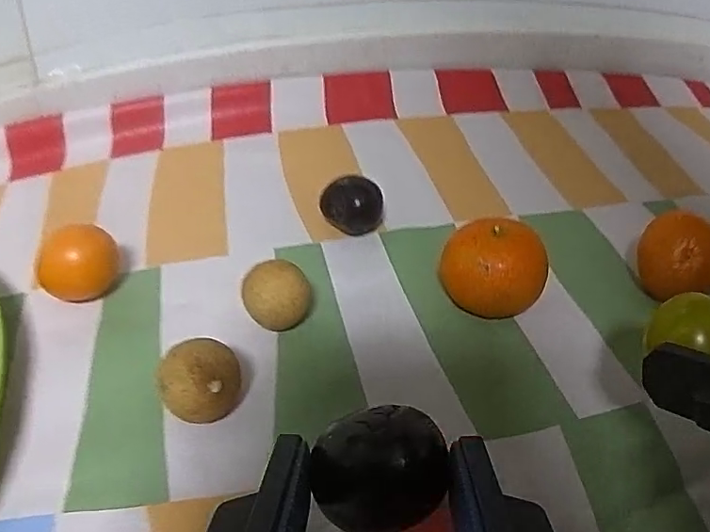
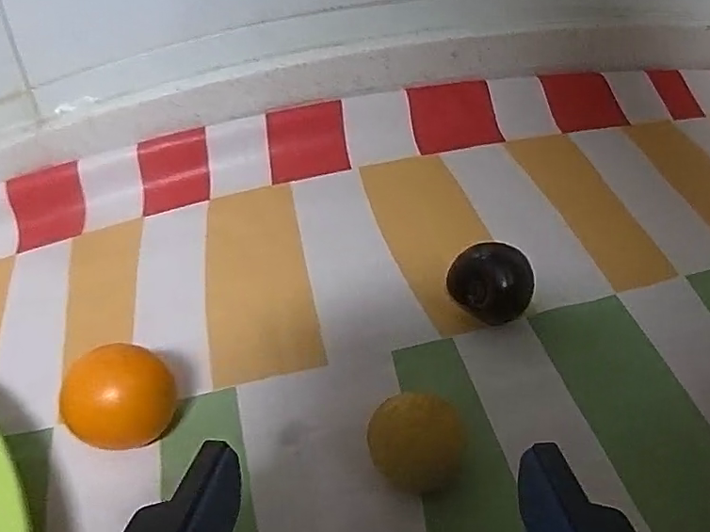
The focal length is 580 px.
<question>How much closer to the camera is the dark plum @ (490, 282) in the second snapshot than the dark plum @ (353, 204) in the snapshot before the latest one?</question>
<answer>6.9 centimetres</answer>
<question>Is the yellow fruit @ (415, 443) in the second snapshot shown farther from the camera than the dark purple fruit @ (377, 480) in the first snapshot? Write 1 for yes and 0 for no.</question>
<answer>1</answer>
